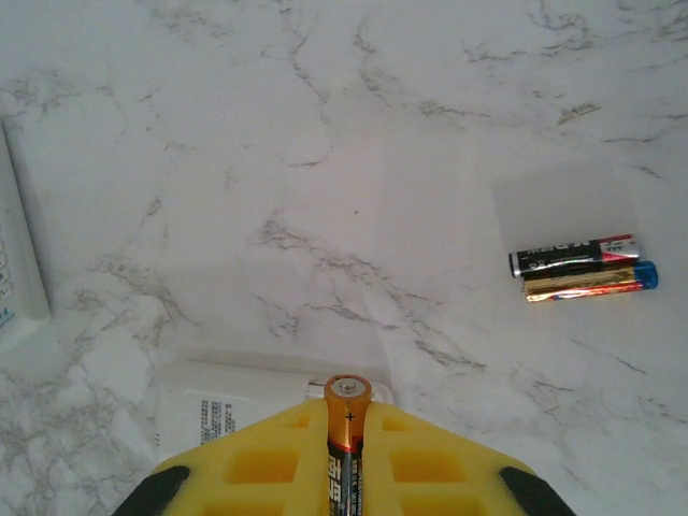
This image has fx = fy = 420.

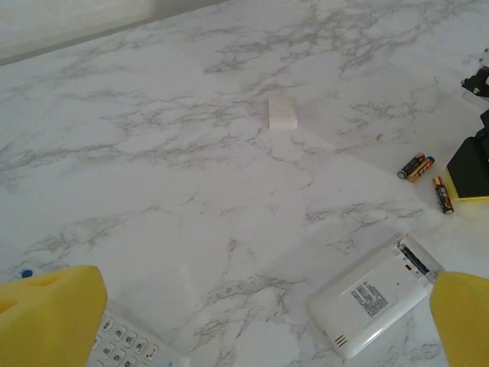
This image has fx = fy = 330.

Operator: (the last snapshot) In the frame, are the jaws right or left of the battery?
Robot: left
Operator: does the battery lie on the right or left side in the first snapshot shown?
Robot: right
